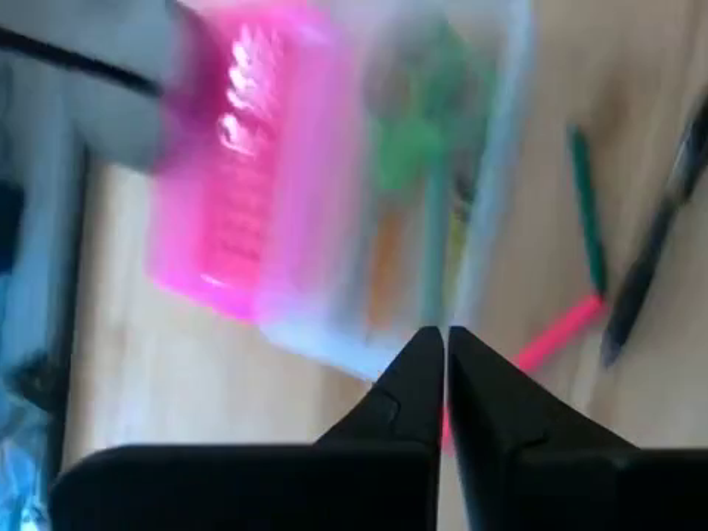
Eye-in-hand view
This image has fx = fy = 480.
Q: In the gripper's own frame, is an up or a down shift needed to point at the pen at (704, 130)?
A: up
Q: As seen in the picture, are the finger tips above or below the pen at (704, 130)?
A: below
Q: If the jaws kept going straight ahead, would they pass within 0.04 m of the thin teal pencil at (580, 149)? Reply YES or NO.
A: NO
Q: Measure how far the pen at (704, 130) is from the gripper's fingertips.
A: ~0.190 m
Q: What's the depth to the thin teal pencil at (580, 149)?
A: ~0.248 m
